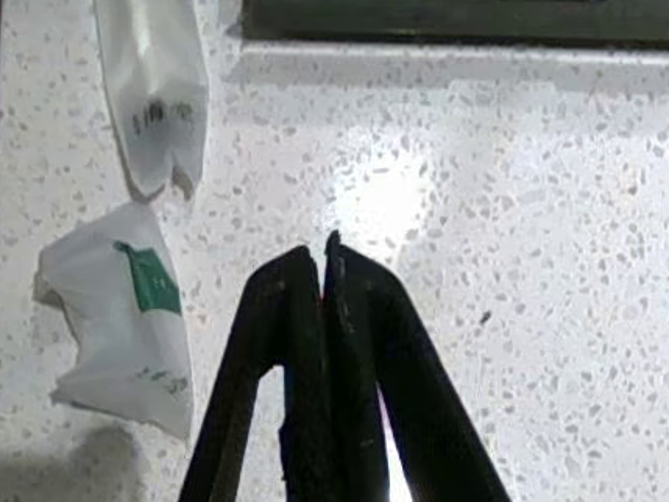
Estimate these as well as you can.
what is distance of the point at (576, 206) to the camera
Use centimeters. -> Approximately 40 centimeters.
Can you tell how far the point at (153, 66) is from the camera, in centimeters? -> Approximately 39 centimeters.
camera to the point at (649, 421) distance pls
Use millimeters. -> Approximately 384 millimeters.
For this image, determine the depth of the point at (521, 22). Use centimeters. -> Approximately 40 centimeters.
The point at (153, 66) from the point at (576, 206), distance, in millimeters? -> Approximately 173 millimeters.
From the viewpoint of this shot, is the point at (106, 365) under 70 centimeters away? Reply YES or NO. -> YES.
